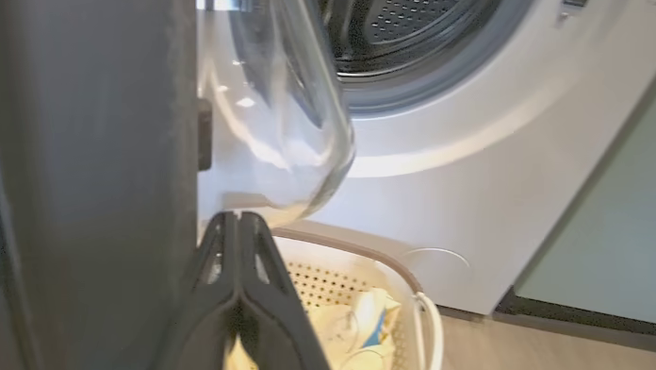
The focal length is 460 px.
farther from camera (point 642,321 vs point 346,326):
point 642,321
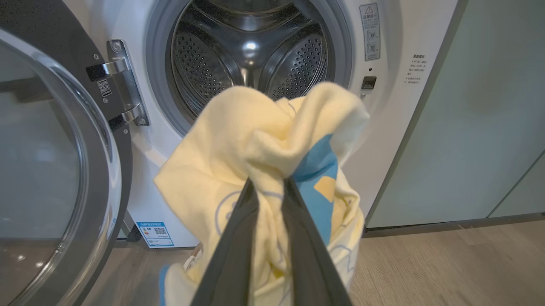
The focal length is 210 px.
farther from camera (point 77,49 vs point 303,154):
point 77,49
